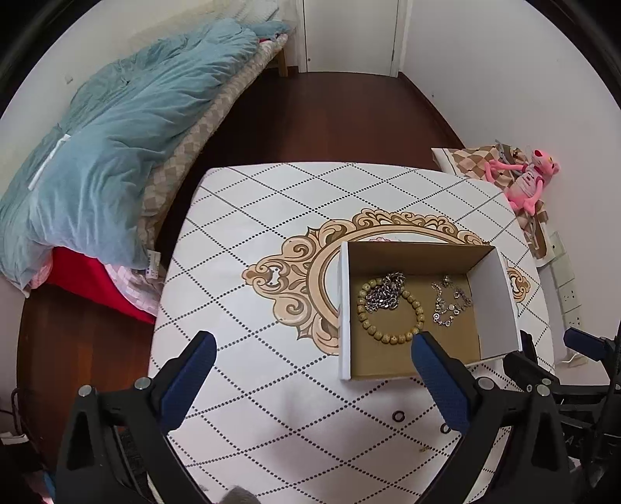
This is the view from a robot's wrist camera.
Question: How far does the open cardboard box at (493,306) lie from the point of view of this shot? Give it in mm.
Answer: 208 mm.

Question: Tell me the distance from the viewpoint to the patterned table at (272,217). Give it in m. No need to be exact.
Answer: 0.32 m.

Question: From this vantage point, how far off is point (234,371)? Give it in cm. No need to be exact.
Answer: 23 cm.

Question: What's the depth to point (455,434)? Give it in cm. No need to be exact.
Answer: 18 cm.

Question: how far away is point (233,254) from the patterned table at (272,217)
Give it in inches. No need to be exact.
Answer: 3 in.

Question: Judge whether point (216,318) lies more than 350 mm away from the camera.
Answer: No.

